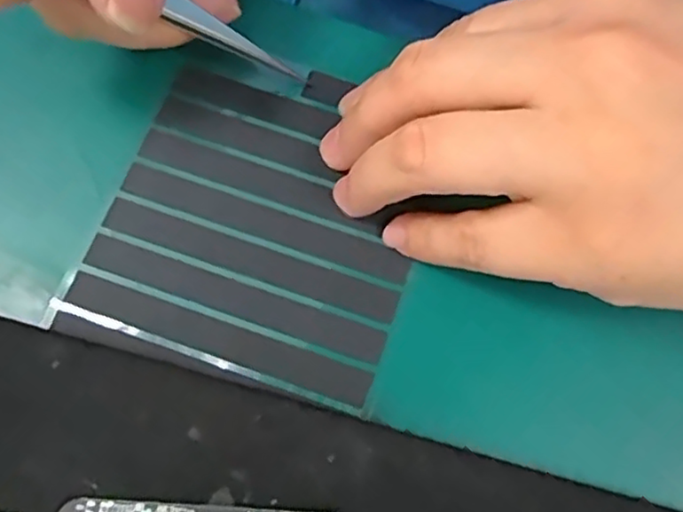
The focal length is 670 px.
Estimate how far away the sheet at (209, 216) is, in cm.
20.2
